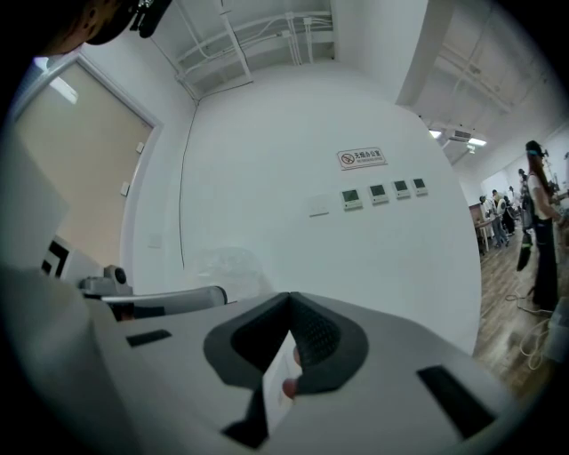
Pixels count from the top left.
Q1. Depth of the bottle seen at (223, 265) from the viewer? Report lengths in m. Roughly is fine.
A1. Roughly 0.35 meters

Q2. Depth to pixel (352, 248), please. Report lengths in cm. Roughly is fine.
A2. Roughly 51 centimeters

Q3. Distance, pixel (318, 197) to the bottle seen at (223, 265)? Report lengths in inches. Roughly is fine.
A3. Roughly 18 inches

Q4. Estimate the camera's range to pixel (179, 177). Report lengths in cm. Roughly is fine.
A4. Roughly 78 centimeters

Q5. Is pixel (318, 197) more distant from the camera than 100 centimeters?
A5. No

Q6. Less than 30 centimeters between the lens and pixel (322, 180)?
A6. No

